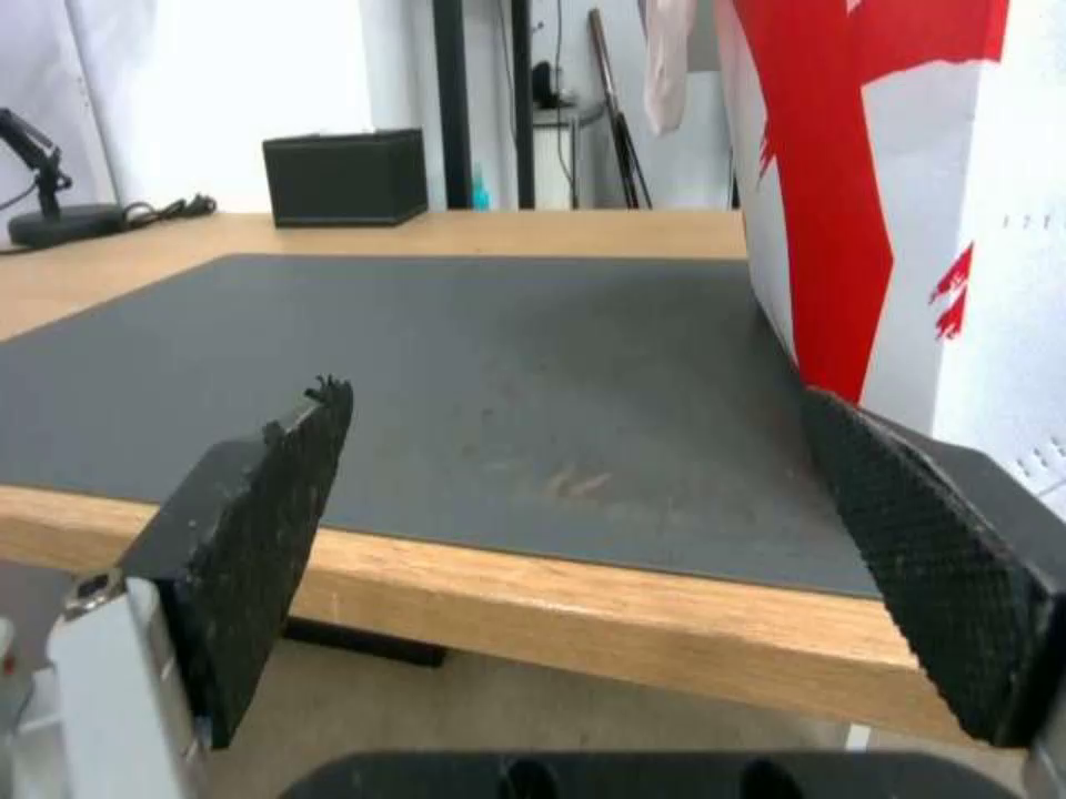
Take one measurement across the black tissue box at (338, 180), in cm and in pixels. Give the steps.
Physical size ≈ 22.6 cm
Edge pixels: (269, 185), (424, 175)
Size in pixels = √((424 - 269)² + (185 - 175)²) = 155 px
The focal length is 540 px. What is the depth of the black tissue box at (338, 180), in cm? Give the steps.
Depth = focal length × physical size / size in pixels = 540 × 22.6 / 155 = 78.7 cm
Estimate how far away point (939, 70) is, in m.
0.175
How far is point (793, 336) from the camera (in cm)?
26.6
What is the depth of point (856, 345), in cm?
22.2
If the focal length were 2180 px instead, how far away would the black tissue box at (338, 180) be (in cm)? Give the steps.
Depth = focal length × physical size / size in pixels = 2180 × 22.6 / 155 = 317.9 cm
